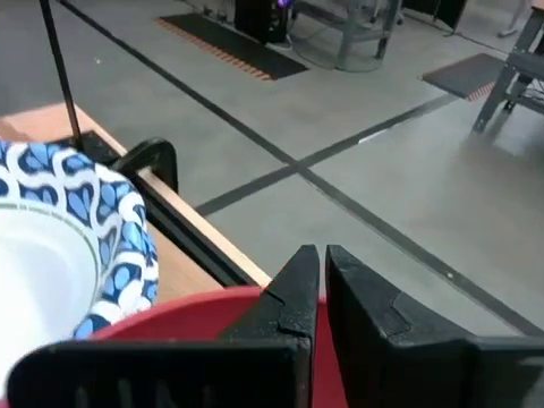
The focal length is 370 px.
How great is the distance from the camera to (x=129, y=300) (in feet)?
0.525

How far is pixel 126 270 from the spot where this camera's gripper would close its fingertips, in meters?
0.104

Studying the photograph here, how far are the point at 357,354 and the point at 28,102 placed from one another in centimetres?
248.2

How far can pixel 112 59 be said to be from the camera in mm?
2597

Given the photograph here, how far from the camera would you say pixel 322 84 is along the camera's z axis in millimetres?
2672

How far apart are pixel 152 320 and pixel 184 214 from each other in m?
0.230

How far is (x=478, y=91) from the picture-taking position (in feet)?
9.490

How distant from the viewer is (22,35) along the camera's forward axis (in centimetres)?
273.0

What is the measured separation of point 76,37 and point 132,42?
0.391 m

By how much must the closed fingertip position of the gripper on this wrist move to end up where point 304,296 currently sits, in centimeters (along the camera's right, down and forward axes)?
(-1.1, -0.1, -3.5)

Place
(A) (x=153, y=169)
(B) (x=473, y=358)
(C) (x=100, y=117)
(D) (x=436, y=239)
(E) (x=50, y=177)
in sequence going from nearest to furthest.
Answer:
(B) (x=473, y=358)
(E) (x=50, y=177)
(A) (x=153, y=169)
(D) (x=436, y=239)
(C) (x=100, y=117)

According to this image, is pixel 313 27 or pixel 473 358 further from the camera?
pixel 313 27

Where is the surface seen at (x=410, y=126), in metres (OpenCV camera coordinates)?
(0.897, -0.501, 2.339)

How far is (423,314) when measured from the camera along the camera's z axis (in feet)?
0.212

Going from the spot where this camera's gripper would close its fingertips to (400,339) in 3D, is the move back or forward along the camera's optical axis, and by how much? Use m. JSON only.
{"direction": "back", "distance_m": 0.052}

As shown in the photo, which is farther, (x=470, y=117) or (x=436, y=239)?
(x=470, y=117)

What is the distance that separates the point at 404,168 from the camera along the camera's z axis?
6.478 ft

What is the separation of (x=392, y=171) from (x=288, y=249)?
0.829 meters

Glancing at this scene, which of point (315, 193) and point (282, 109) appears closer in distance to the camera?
point (315, 193)

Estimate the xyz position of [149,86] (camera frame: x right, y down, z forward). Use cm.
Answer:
(-76.0, -73.0, 235.8)

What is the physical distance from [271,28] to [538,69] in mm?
2027

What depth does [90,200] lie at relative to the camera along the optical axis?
0.217 m

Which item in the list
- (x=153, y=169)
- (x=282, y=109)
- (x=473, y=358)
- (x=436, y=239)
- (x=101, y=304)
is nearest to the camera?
(x=473, y=358)

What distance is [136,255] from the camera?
0.177 m

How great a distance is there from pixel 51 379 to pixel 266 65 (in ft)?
9.728

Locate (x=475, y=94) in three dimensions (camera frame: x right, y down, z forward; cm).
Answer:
(161.6, -86.9, 283.4)

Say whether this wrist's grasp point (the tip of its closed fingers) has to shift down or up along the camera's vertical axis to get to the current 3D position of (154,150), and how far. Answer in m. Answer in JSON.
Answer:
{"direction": "up", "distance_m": 0.074}
